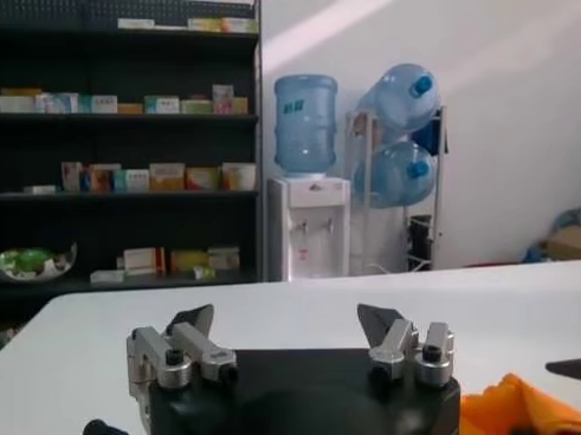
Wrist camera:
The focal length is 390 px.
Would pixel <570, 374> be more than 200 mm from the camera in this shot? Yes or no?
yes
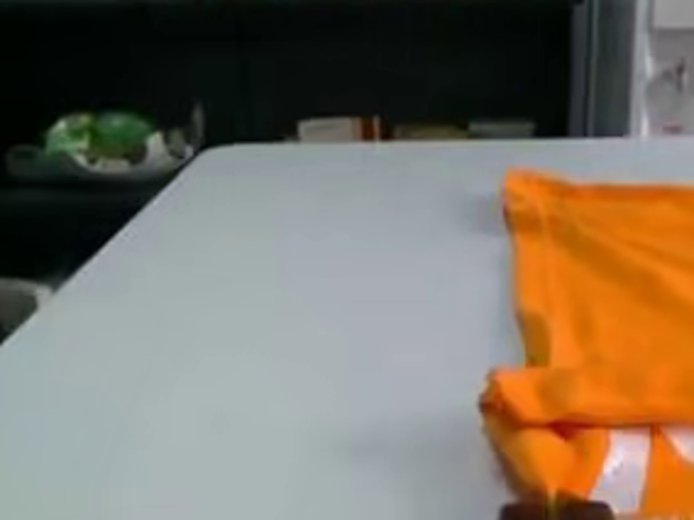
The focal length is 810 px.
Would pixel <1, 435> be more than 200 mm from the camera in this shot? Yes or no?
yes
